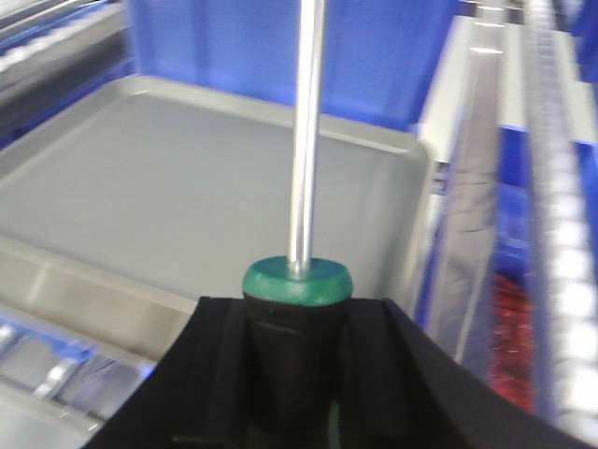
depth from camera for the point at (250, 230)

35.6 centimetres

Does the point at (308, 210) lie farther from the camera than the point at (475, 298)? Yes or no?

no

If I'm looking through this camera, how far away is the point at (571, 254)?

37.3 centimetres

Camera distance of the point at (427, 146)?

43.2 centimetres

